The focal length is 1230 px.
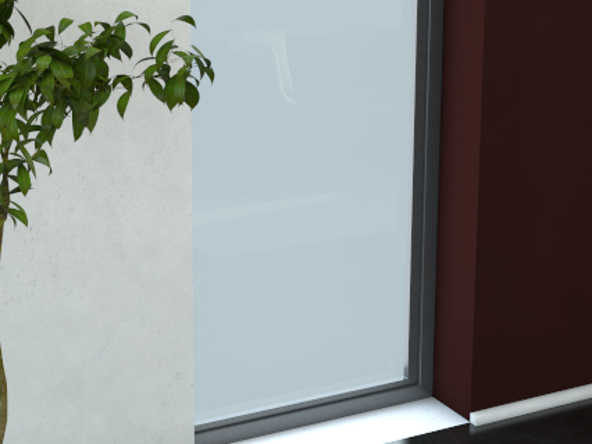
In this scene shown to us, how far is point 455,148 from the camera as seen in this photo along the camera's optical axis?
144 inches

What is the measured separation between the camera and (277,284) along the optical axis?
3.61 meters

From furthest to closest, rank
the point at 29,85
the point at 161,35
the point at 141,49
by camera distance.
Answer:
1. the point at 141,49
2. the point at 161,35
3. the point at 29,85

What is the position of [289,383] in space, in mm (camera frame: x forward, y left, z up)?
(3716, 19, -473)

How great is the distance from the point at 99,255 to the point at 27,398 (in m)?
0.39

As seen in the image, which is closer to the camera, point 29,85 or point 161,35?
point 29,85

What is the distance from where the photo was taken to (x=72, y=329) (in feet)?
10.2

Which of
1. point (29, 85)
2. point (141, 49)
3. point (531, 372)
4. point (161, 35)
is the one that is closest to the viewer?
point (29, 85)

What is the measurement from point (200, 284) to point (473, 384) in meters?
0.90

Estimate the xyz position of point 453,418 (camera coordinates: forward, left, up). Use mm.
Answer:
(3823, -478, -590)

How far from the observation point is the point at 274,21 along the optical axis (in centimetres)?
338

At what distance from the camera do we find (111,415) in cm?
322

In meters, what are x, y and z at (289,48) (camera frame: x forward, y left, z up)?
(3.43, 0.02, 0.49)

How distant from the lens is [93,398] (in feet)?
10.4

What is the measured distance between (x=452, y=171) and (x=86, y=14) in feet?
4.25

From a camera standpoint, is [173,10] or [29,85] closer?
[29,85]

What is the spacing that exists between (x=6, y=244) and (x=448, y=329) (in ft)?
4.84

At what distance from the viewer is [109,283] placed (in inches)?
123

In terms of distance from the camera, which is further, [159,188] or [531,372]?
[531,372]

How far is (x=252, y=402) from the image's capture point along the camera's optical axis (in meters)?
3.67

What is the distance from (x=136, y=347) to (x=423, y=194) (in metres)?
1.05

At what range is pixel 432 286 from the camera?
12.7ft

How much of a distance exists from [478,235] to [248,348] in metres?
0.75
